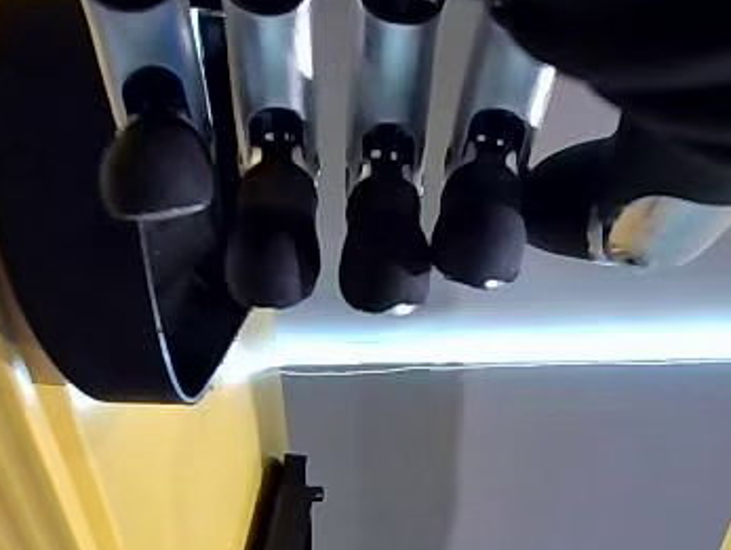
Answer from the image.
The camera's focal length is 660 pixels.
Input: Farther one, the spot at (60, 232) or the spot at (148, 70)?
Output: the spot at (60, 232)
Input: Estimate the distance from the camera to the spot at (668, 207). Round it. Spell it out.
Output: ten centimetres
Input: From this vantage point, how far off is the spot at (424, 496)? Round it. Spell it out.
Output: one hundred twenty-seven centimetres
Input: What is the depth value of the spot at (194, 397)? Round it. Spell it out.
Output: twenty centimetres
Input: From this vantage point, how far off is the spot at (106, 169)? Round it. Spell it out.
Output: eleven centimetres
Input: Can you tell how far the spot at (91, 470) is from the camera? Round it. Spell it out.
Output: twenty-three centimetres
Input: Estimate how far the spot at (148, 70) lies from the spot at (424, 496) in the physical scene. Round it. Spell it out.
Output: one hundred twenty-seven centimetres
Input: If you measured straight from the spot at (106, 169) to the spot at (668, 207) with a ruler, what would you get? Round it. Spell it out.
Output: nine centimetres
